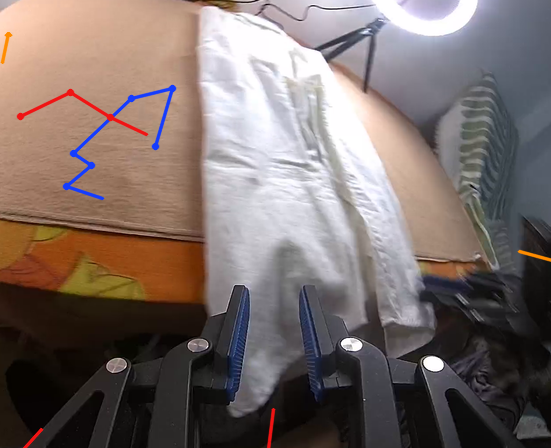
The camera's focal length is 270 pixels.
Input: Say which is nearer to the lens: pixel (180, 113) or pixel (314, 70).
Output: Pixel (180, 113).
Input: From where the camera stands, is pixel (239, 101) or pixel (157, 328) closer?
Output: That would be pixel (157, 328).
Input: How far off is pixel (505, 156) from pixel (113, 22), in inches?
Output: Approximately 53.0 inches.
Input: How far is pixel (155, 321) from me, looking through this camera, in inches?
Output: I'd say 5.3 inches.
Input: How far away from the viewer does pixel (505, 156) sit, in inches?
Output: 33.2 inches or so.
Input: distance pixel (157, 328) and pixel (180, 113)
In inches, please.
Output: I get 6.4 inches.
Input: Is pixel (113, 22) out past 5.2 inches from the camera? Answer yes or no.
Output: Yes.
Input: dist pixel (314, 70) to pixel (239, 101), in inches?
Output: It comes to 9.2 inches.
